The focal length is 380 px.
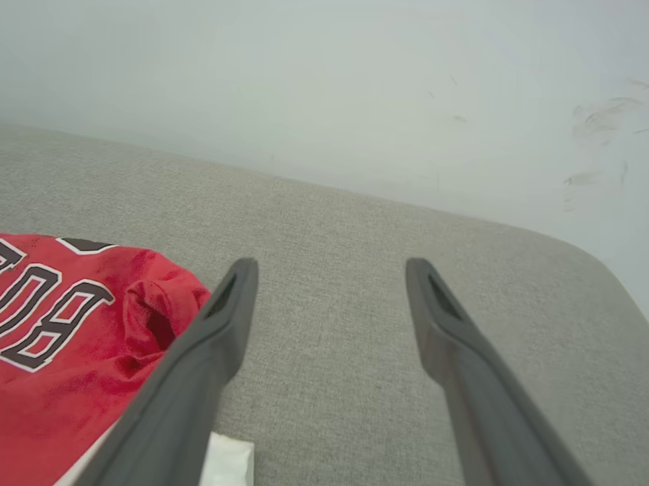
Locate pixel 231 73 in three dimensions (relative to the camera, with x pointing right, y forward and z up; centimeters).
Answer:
(-13.9, 56.1, 25.5)

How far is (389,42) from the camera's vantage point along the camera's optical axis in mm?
503

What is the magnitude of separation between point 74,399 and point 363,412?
0.540ft

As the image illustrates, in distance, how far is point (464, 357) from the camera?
0.075 metres

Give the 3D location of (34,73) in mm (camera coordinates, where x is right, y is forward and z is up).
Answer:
(-487, 614, 284)

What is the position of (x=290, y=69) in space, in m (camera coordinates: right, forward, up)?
(-0.050, 0.543, 0.253)

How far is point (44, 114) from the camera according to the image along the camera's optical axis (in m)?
0.654

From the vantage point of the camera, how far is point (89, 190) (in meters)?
0.376

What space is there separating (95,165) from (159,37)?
0.252 metres

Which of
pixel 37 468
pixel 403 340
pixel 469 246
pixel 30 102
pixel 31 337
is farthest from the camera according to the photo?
pixel 30 102

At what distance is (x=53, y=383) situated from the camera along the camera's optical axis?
197mm

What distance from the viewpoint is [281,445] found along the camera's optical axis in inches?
8.40

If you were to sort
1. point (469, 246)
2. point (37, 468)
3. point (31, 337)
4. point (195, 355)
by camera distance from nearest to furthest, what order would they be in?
point (195, 355), point (37, 468), point (31, 337), point (469, 246)

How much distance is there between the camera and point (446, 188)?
0.605 m

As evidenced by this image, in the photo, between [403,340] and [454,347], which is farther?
[403,340]

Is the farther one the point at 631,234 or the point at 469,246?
the point at 631,234

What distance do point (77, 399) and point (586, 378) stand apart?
35.3 cm

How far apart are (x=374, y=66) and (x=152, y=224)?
37.0 centimetres

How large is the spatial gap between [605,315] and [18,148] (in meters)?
0.668

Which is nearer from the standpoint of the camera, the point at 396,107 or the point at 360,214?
the point at 360,214

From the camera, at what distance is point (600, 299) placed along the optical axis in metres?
0.376

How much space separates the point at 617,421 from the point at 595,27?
46.0 centimetres

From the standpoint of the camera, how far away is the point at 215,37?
53.5 cm
